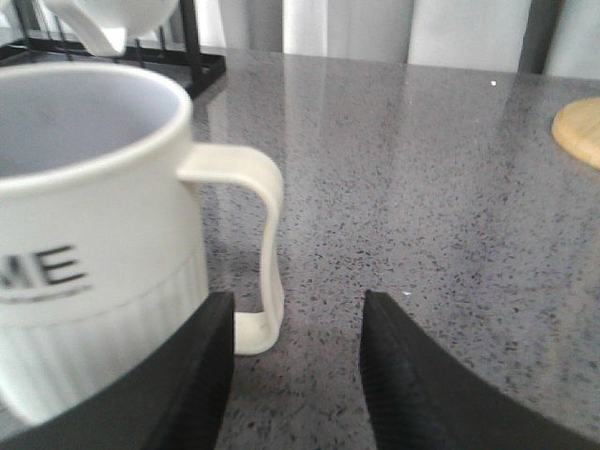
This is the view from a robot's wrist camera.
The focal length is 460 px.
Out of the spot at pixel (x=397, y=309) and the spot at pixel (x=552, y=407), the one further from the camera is the spot at pixel (x=552, y=407).
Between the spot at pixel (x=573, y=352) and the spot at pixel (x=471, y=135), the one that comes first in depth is the spot at pixel (x=573, y=352).
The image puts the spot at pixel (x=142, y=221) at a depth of 4.7 inches.
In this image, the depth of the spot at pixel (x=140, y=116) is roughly 6.3 inches.
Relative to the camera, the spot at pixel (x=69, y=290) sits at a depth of 4.6 inches.
